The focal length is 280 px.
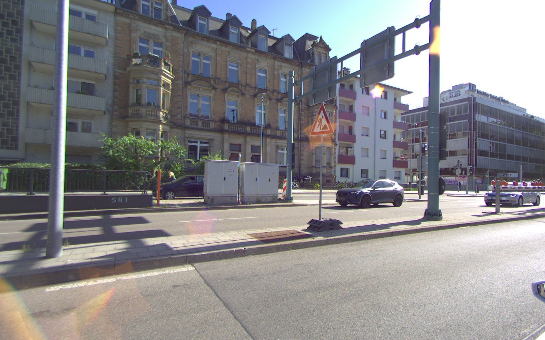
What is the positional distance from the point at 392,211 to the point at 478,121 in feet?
175

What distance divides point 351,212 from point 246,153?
18.6 metres

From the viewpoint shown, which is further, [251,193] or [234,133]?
[234,133]

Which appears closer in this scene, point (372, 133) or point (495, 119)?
point (372, 133)

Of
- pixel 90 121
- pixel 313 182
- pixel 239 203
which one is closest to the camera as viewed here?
pixel 239 203

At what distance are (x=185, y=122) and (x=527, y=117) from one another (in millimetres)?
77011

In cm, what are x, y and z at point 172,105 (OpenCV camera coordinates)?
(-927, -578, 2533)

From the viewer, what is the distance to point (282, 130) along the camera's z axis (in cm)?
3180

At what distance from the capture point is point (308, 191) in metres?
26.3

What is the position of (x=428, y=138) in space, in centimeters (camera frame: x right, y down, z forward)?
(500, -104, 907)

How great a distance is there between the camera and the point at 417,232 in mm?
7300

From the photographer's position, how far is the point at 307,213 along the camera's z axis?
11.5 m

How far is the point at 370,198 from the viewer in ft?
49.8

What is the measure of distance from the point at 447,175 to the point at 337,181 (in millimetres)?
36417

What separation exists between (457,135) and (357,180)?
98.8 feet

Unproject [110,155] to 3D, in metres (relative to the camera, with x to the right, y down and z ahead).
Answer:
(-12.11, -1.17, 20.67)

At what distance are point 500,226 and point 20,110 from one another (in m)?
28.3

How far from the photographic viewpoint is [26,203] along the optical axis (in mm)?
10337

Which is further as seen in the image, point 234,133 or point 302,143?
point 302,143

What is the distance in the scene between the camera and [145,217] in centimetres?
964

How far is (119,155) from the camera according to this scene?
19.1 m

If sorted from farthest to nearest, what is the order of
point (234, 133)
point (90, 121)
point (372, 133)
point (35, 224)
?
point (372, 133) > point (234, 133) > point (90, 121) > point (35, 224)

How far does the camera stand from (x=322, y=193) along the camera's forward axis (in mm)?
24799
